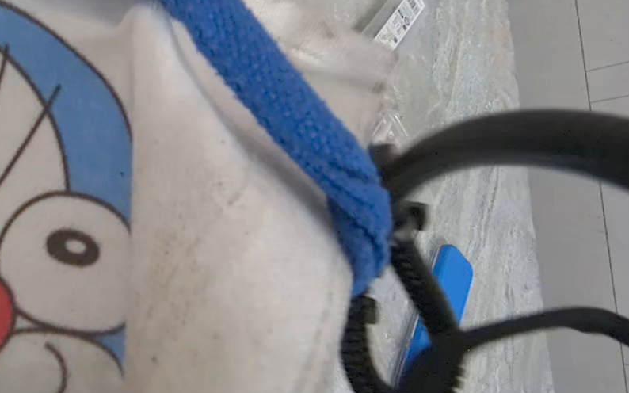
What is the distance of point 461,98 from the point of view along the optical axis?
68.0 centimetres

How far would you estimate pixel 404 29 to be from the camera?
23.00 inches

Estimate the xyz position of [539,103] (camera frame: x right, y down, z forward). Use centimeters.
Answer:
(26.4, -11.5, 80.1)

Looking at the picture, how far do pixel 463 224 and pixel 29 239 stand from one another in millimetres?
587

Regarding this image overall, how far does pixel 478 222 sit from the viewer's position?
0.684 meters

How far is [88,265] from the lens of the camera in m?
0.118

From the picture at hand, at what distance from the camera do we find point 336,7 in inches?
20.86

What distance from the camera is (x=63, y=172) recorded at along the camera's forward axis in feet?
0.387

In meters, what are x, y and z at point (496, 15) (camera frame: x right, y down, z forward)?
(0.207, -0.212, 0.752)

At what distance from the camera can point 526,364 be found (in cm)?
73.7

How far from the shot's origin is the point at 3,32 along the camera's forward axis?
11.4 cm

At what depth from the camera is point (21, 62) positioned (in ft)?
0.379

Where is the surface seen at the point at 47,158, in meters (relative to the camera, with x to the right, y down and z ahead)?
(-0.064, -0.008, 0.117)

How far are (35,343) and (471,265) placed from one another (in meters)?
0.595
